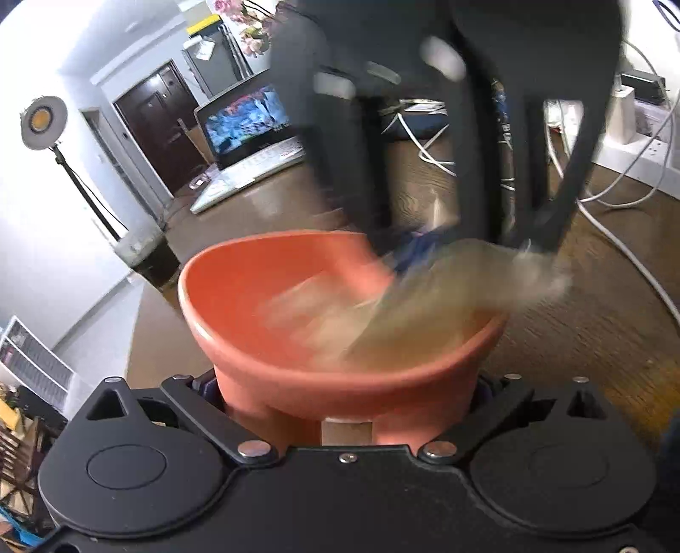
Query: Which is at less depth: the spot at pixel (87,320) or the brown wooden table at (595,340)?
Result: the brown wooden table at (595,340)
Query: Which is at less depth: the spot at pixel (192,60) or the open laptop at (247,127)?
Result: the open laptop at (247,127)
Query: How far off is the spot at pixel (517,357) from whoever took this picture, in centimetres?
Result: ~16.8 cm
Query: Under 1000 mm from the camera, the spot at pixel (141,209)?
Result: no
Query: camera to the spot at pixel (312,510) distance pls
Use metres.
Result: ~0.045 m
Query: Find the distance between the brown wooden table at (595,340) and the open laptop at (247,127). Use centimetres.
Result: ~85.8 cm
